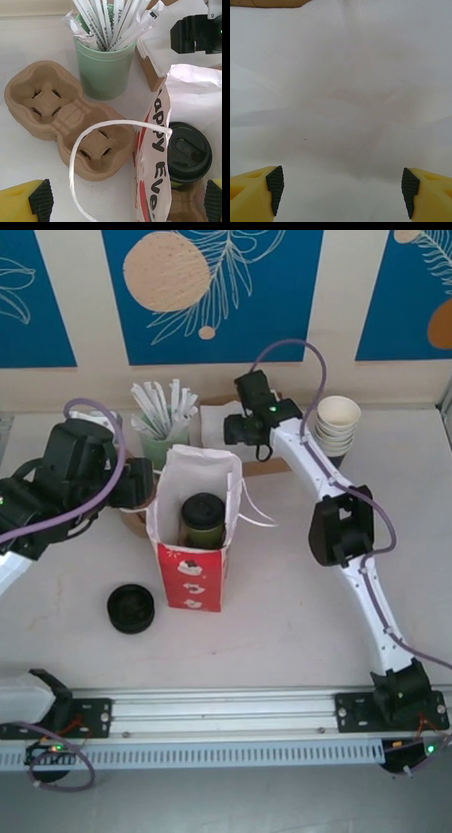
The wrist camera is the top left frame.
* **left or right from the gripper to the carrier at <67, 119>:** left
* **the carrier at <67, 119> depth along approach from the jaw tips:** 23.6 centimeters
